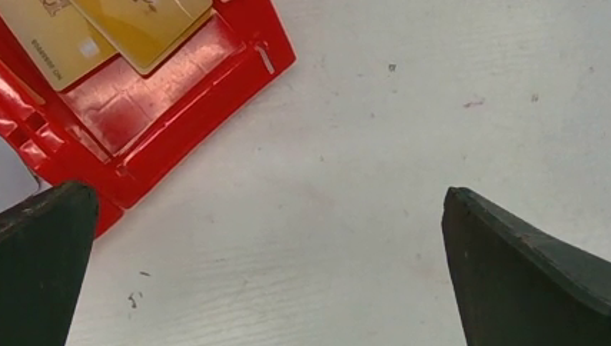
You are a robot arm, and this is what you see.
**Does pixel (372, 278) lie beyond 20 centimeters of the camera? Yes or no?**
Yes

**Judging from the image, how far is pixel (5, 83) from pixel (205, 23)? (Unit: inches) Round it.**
~5 inches

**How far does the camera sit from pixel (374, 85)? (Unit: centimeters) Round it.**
~37 centimeters

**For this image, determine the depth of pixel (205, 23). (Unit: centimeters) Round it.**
~34 centimeters

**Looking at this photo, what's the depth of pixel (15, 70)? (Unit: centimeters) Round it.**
~31 centimeters

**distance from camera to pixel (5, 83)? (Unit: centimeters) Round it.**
~26 centimeters

